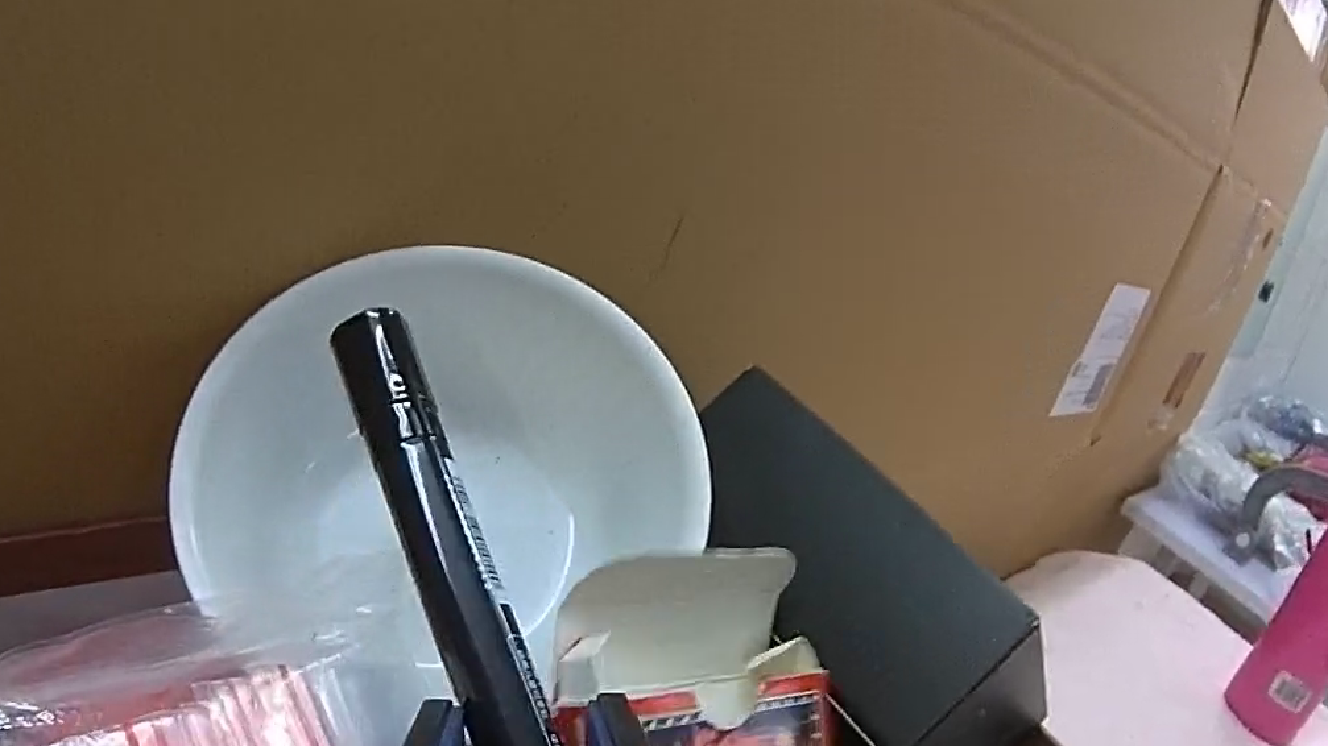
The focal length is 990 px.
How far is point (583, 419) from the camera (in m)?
0.235
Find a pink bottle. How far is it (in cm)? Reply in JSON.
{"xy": [1293, 653], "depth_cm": 46.5}
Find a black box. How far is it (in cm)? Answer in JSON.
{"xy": [927, 646], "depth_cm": 19.5}
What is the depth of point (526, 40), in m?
0.222
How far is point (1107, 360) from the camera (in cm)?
53.7
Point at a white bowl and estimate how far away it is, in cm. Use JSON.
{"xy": [575, 432], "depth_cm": 23.6}
